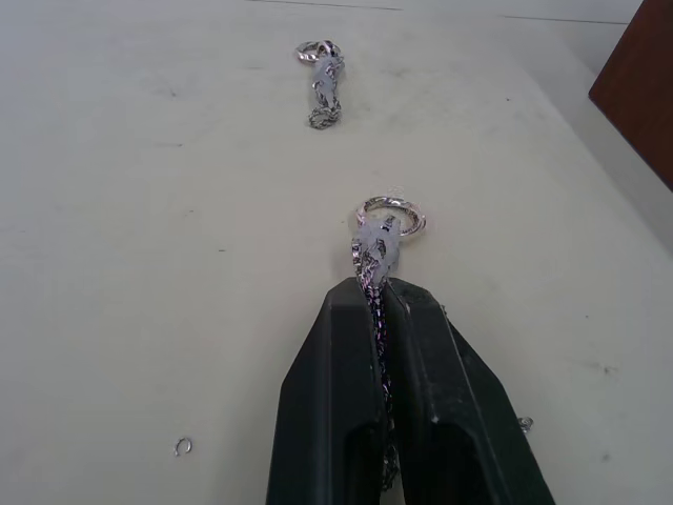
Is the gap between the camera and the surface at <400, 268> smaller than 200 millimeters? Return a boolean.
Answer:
true
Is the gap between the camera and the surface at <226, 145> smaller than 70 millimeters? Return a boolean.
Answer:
false
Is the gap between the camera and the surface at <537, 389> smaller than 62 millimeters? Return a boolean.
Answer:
false
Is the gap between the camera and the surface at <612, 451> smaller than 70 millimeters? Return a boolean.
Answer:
false
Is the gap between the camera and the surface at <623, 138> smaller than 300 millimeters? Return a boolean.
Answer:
true
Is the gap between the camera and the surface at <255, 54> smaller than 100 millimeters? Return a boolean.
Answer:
false
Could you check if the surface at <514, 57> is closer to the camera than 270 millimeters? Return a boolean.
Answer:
true
